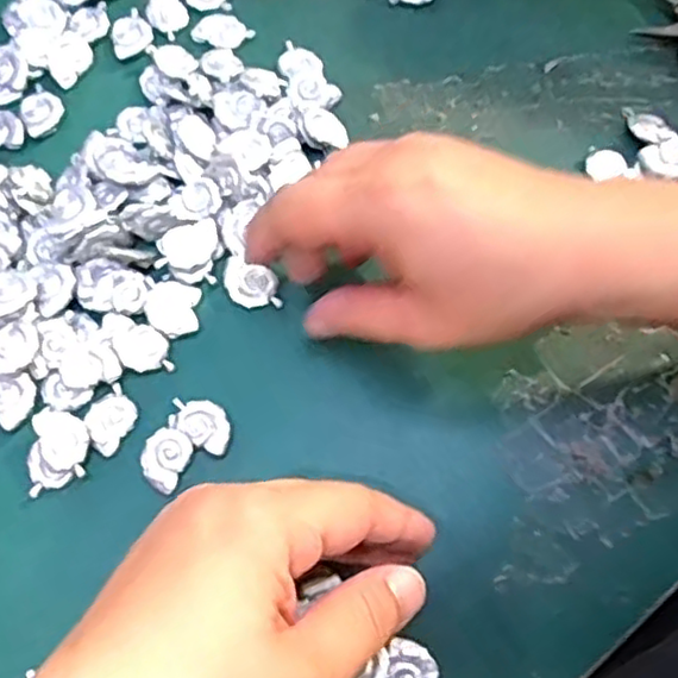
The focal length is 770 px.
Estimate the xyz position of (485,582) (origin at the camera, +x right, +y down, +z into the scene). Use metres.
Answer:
(0.055, 0.091, 0.288)

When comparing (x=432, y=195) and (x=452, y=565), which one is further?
(x=452, y=565)

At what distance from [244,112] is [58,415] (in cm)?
15.3

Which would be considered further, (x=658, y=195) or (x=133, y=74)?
(x=133, y=74)

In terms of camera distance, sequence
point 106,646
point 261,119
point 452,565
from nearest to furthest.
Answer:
point 106,646 < point 452,565 < point 261,119

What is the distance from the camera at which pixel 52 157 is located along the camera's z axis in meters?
0.341

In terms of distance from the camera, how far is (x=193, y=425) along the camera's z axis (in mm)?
299

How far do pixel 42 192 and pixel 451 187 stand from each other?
18.3 cm

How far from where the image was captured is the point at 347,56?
1.207 ft

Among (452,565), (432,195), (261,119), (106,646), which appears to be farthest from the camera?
(261,119)

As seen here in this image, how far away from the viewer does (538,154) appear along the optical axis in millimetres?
354

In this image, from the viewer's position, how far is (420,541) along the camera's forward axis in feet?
0.828

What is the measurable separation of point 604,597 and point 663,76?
24.2 centimetres

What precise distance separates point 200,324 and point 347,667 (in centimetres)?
15.8

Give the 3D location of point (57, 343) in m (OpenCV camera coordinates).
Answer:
(-0.113, 0.002, 0.304)

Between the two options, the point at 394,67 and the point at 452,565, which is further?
the point at 394,67

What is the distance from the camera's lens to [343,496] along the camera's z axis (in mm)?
228

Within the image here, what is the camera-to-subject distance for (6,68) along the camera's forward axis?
34.7cm

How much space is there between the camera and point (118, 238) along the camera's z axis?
320mm

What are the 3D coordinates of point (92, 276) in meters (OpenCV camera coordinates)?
(-0.101, -0.025, 0.309)

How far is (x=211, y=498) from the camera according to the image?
211mm

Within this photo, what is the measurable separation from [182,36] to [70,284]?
14.0cm

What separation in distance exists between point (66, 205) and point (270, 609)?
201 millimetres
